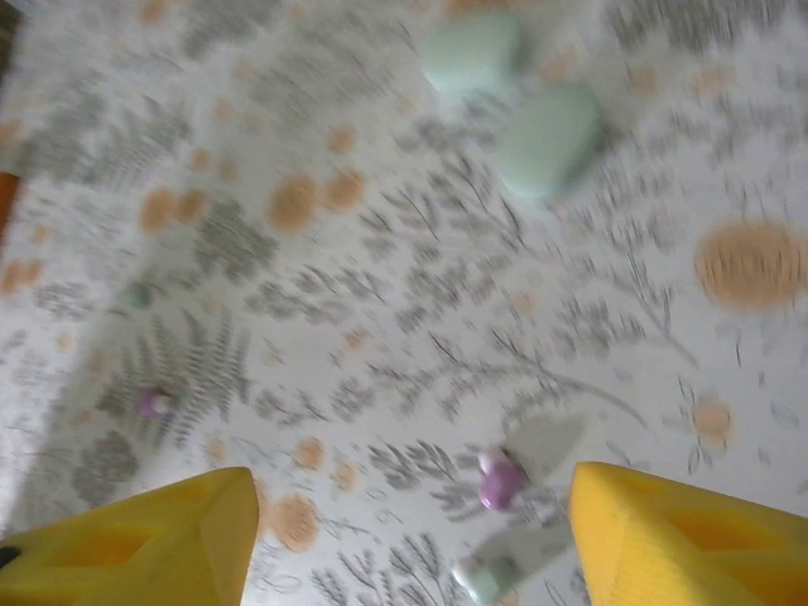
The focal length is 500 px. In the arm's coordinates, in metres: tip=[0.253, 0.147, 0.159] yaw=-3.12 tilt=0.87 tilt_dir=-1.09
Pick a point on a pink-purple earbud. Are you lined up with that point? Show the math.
Pink-purple earbud: at (503, 474)
Where the gripper would land if lowered vertically: (566, 471)
Gap right in the image ≈ -0.025 m
Gap up in the image ≈ 0.000 m
Image right, in the arm's axes = (cos(yaw), sin(yaw)) = (cos(-3.12), sin(-3.12)) = (-1.000, -0.022)
Image up, in the arm's axes = (-sin(yaw), cos(yaw)) = (0.022, -1.000)
Move = gap right × image right + gap up × image up = -0.025 × (-1.000, -0.022) + 0.000 × (0.022, -1.000) = (0.025, 0.001) m
Goal = tip + move = (0.253, 0.147) + (0.025, 0.001) = (0.278, 0.148) m
Length of the move = √(0.025² + 0.001²) = 0.025 m
Lined up (within 0.02 m)? 0.025 ≥ 0.02, so no
